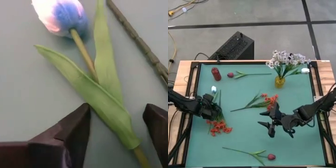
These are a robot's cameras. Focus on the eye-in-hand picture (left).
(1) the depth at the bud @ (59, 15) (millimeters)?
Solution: 107 mm.
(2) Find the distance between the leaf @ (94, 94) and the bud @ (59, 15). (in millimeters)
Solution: 59 mm.
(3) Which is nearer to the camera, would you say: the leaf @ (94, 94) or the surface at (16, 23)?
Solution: The leaf @ (94, 94).
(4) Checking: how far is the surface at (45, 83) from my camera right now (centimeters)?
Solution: 11.6 cm.
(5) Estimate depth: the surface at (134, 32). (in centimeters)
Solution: 11.3 cm.
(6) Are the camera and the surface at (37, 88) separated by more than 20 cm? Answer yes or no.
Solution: No.
